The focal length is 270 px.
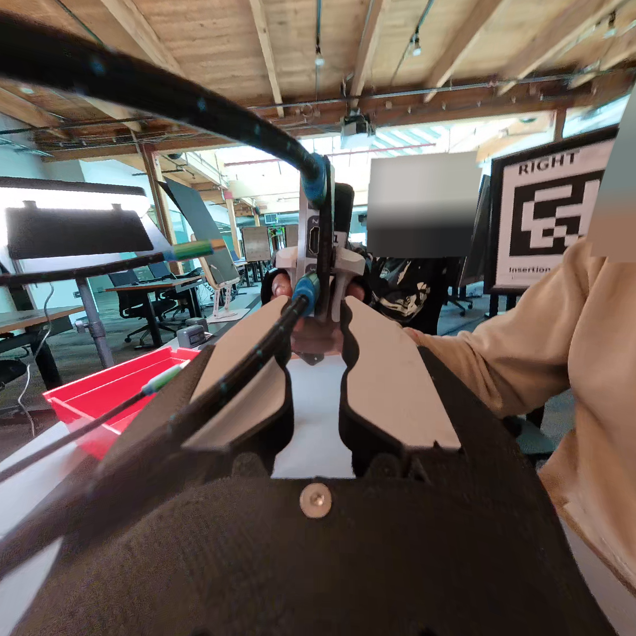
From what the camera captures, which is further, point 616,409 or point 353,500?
point 616,409

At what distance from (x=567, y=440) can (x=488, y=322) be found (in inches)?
6.97

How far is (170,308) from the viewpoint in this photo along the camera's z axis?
361.9 cm

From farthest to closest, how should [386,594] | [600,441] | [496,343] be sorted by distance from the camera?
[496,343], [600,441], [386,594]

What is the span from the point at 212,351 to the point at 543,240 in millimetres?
723

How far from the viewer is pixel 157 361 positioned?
1.874ft

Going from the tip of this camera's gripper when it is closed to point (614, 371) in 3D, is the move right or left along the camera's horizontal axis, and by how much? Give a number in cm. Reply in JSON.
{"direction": "right", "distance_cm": 28.1}

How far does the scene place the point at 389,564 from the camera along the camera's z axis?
0.042 metres

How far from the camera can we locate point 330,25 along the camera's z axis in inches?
122.32

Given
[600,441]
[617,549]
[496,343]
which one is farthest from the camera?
[496,343]

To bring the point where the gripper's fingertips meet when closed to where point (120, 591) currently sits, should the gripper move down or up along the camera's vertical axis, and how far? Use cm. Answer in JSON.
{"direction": "down", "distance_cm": 4.9}

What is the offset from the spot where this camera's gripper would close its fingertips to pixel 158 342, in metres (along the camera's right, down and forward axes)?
(-1.901, 0.296, 3.043)

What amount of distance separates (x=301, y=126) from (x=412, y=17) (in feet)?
6.640

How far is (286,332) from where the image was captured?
9.9cm

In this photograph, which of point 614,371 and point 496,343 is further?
point 496,343

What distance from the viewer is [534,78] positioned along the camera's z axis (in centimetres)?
381.7

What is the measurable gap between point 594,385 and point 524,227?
44.8 cm

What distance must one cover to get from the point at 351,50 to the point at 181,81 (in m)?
4.947

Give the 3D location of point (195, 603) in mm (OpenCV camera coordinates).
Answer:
(-18, 41, 38)

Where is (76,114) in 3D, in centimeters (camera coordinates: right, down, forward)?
(-386.8, -324.9, 426.6)

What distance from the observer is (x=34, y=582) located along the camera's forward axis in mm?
258

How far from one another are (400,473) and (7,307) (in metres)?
6.089

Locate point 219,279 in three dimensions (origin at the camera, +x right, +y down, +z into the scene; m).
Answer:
(-0.414, -0.164, 1.124)

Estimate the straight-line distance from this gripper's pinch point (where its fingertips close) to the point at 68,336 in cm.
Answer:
545.6

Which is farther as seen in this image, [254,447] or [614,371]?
[614,371]

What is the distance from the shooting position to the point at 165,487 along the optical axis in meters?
0.055

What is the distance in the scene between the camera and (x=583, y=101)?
4272 millimetres
